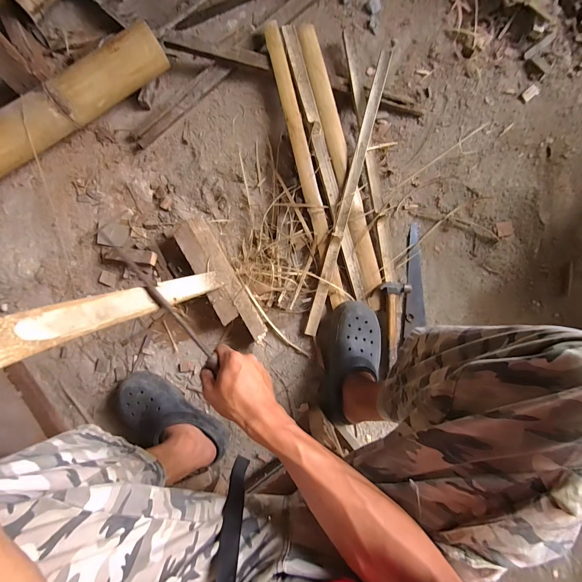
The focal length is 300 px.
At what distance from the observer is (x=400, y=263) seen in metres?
0.746

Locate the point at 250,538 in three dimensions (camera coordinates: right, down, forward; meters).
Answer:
(-0.051, 0.310, 0.377)

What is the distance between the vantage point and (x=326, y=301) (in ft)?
2.358

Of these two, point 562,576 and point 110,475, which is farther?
point 562,576

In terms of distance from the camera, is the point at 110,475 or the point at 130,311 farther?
the point at 110,475

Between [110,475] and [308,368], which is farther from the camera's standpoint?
[308,368]

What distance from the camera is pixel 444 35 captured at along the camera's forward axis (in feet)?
2.481

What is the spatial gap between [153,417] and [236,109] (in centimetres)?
73.4

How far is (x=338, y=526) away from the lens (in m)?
0.318

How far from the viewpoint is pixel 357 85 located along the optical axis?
0.713 meters

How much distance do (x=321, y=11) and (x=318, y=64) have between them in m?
0.173

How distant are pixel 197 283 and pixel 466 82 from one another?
2.742 ft

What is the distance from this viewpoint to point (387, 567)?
0.289 metres

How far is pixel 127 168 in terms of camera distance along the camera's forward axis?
2.343ft

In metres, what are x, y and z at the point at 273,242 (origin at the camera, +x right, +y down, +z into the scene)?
(-0.041, -0.115, 0.709)

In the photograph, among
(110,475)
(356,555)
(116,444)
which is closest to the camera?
(356,555)

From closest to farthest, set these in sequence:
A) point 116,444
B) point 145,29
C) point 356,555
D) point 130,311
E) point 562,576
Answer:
point 356,555 < point 130,311 < point 116,444 < point 145,29 < point 562,576

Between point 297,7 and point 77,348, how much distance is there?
96.9 centimetres

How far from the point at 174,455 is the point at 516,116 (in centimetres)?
110.5

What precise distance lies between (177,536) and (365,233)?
64.3 cm

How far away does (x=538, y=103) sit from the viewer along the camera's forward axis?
76.9 centimetres

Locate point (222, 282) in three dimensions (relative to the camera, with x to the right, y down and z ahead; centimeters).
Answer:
(-15.2, -1.8, 66.6)

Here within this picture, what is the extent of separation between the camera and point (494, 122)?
2.513ft
